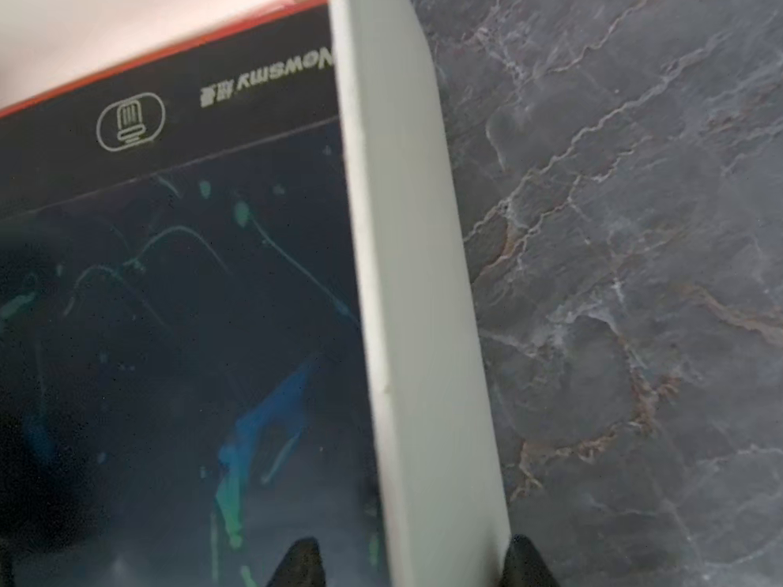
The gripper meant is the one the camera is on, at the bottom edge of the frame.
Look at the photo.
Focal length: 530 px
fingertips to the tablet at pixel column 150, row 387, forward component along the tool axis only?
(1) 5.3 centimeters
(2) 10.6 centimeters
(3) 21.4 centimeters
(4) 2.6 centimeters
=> (1)
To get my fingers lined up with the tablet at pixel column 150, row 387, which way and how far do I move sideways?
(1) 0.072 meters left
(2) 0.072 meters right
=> (1)
